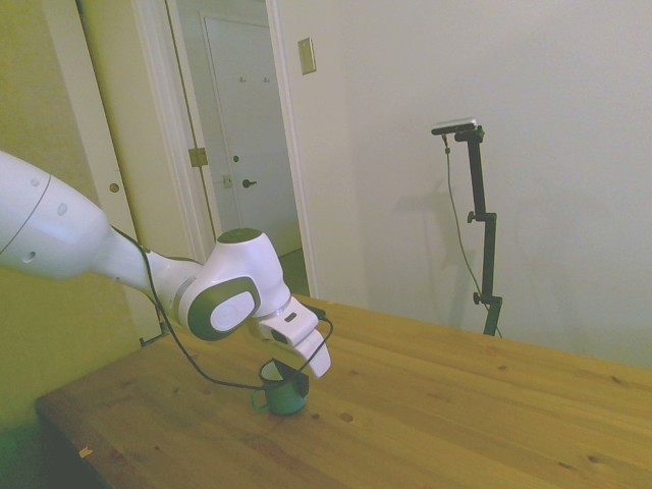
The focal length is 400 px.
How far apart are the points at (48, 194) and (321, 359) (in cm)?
42.9
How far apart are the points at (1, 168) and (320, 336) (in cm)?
45.4
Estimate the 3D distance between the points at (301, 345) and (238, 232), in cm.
19.9
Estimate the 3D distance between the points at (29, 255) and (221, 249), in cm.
23.3
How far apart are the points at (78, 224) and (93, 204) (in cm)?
3.9
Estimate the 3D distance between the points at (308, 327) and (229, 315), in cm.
12.8
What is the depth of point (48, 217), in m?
0.404
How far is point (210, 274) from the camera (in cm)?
56.8
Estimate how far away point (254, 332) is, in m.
0.657
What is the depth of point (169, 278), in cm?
61.4
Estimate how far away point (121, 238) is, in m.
0.563
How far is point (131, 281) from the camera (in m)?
0.590
